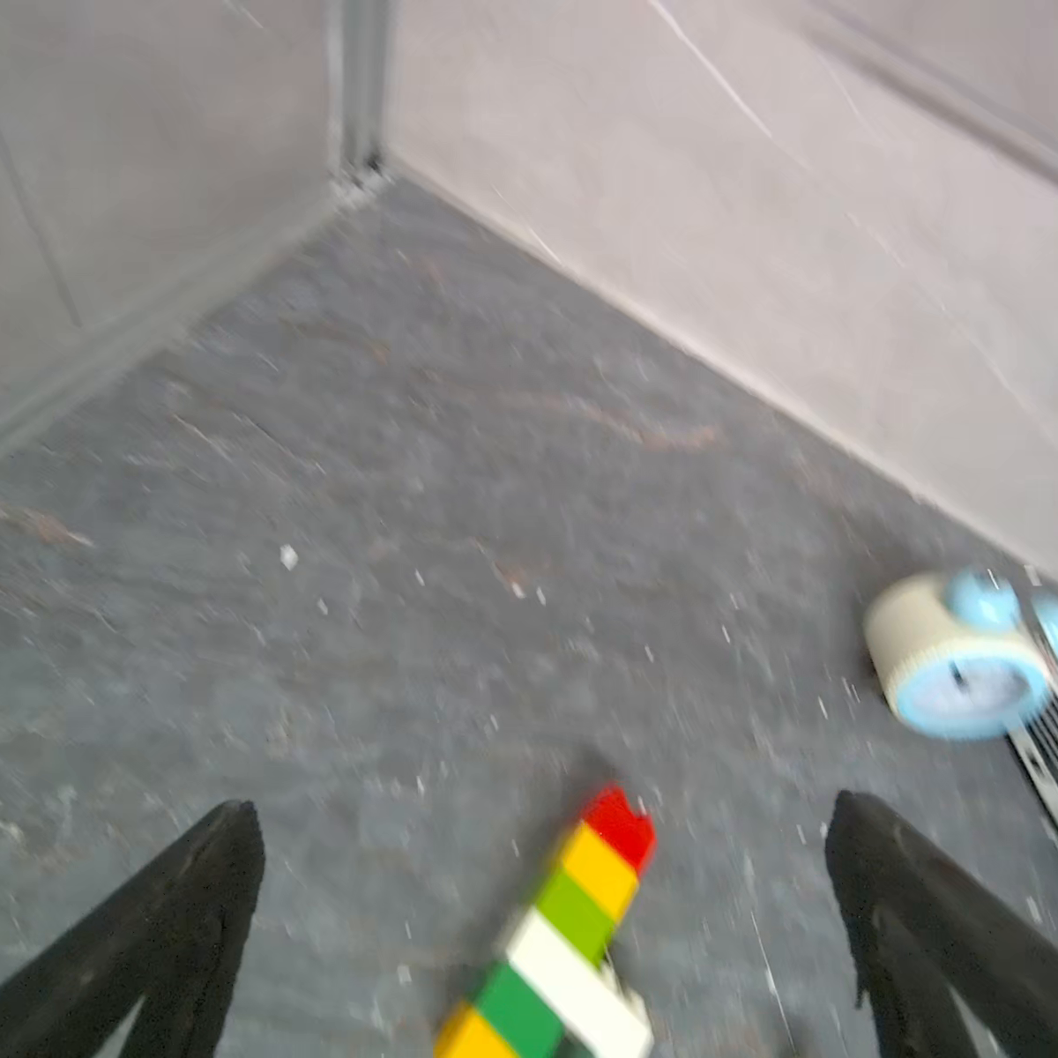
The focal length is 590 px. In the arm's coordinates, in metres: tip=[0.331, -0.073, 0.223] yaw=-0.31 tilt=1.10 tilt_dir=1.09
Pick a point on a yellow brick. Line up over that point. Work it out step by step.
Yellow brick: pixel (601, 872)
Going straight down, the gripper lands at: (395, 905)
Error right in the image ≈ 0.085 m
Error up in the image ≈ 0.011 m
Image right, in the arm's axes = (cos(yaw), sin(yaw)) = (cos(-0.31), sin(-0.31)) = (0.952, -0.305)
Image up, in the arm's axes = (-sin(yaw), cos(yaw)) = (0.305, 0.952)
Move = error right × image right + error up × image up = 0.085 × (0.952, -0.305) + 0.011 × (0.305, 0.952) = (0.084, -0.015) m
New position = tip + move = (0.331, -0.073) + (0.084, -0.015) = (0.415, -0.088) m
Distance to move = √(0.084² + (-0.015)²) = 0.085 m
Already lined up (within 0.02 m)? 0.085 ≥ 0.02, so no
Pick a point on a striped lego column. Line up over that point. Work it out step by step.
Striped lego column: pixel (548, 989)
Going straight down, the gripper lands at: (395, 905)
Error right in the image ≈ 0.060 m
Error up in the image ≈ -0.028 m
Image right, in the arm's axes = (cos(yaw), sin(yaw)) = (cos(-0.31), sin(-0.31)) = (0.952, -0.305)
Image up, in the arm's axes = (-sin(yaw), cos(yaw)) = (0.305, 0.952)
Move = error right × image right + error up × image up = 0.060 × (0.952, -0.305) + (-0.028) × (0.305, 0.952) = (0.049, -0.045) m
New position = tip + move = (0.331, -0.073) + (0.049, -0.045) = (0.380, -0.118) m
Distance to move = √(0.049² + (-0.045)²) = 0.067 m
Already lined up (within 0.02 m)? 0.067 ≥ 0.02, so no
